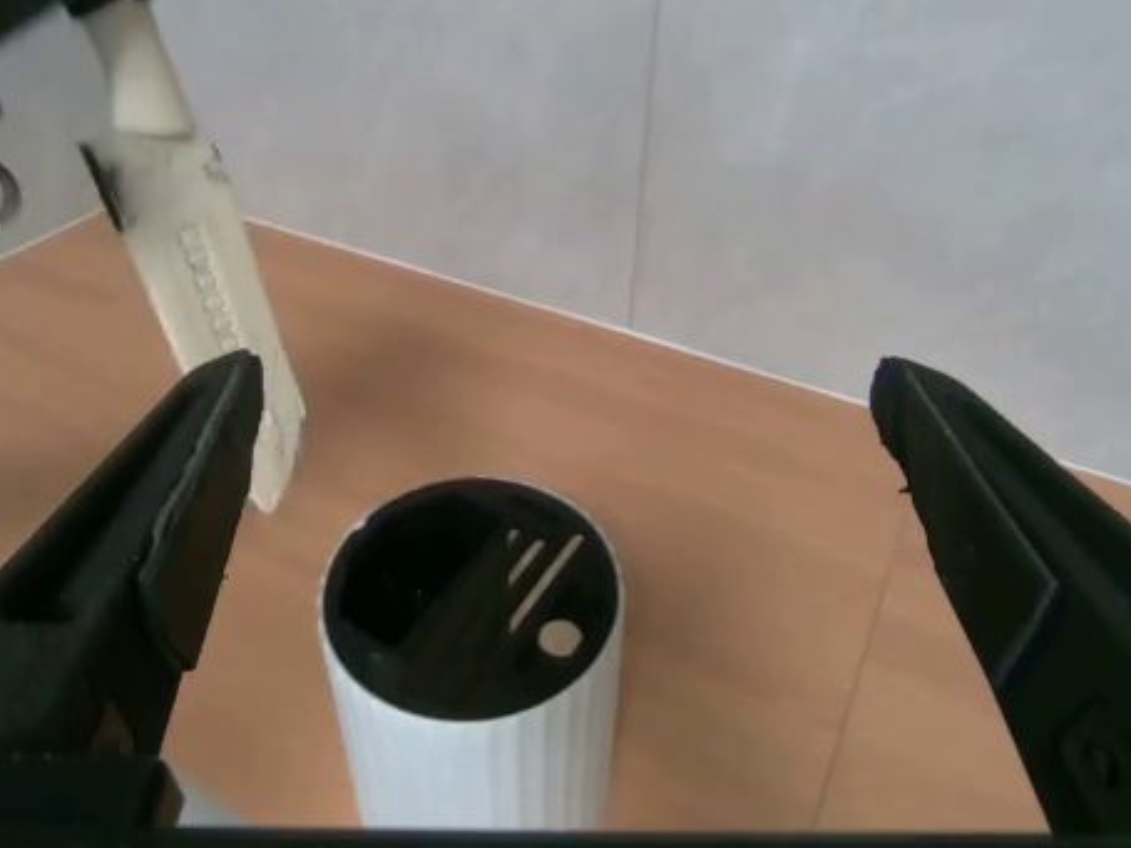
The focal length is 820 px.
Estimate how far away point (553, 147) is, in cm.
81.9
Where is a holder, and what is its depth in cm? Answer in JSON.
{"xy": [468, 749], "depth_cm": 35.4}
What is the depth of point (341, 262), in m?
1.078
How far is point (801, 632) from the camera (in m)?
0.627
